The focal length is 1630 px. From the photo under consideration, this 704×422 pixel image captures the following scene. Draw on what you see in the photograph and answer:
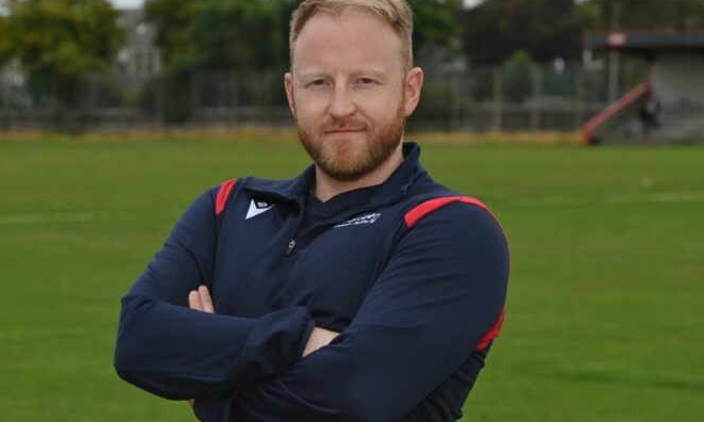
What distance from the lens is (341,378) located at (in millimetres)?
3604

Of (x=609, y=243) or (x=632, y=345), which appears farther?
(x=609, y=243)

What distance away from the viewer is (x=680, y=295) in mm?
14777

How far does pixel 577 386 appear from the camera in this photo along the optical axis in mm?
10084

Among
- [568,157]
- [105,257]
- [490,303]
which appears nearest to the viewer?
[490,303]

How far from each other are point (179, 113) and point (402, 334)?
75441 millimetres

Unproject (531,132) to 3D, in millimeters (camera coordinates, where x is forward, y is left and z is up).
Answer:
(67675, -7448, 3249)

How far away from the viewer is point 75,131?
78.4 m

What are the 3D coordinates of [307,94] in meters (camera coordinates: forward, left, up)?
(3.77, 0.10, 0.27)

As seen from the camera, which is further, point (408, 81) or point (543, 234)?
point (543, 234)

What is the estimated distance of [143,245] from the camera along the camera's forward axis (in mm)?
19797

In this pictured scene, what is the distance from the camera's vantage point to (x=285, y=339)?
3614mm

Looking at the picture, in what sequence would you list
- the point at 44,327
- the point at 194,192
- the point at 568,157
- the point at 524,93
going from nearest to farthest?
the point at 44,327, the point at 194,192, the point at 568,157, the point at 524,93

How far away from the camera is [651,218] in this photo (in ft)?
78.8

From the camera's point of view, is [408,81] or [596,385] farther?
[596,385]

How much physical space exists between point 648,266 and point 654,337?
5.31m

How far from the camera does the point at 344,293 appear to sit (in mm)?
3706

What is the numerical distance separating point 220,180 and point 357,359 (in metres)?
30.8

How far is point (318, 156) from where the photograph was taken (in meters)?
3.76

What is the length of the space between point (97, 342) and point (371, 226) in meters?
8.38

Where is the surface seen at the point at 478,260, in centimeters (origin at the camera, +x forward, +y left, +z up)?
(366, -28, -11)

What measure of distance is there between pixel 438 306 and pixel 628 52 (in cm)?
7138

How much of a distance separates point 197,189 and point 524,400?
856 inches
